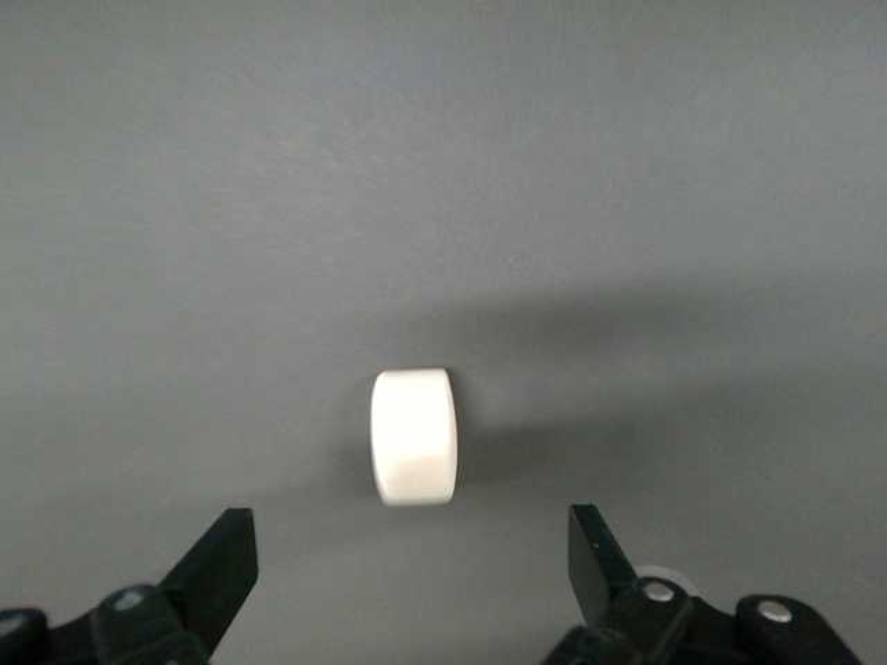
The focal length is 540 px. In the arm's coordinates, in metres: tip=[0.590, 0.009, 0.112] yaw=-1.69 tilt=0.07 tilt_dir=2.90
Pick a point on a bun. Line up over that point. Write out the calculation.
Bun: at (415, 435)
Spot straight below the gripper: (425, 460)
Gap right in the image ≈ -0.003 m
Gap up in the image ≈ 0.010 m
Image right, in the arm's axes = (cos(yaw), sin(yaw)) = (cos(-1.69), sin(-1.69)) = (-0.119, -0.993)
Image up, in the arm's axes = (-sin(yaw), cos(yaw)) = (0.993, -0.119)
Move = gap right × image right + gap up × image up = -0.003 × (-0.119, -0.993) + 0.010 × (0.993, -0.119) = (0.010, 0.002) m
New position = tip + move = (0.590, 0.009) + (0.010, 0.002) = (0.600, 0.011) m
Length of the move = √(0.010² + 0.002²) = 0.010 m
Lined up already (within 0.02 m)? 0.010 < 0.02, so yes
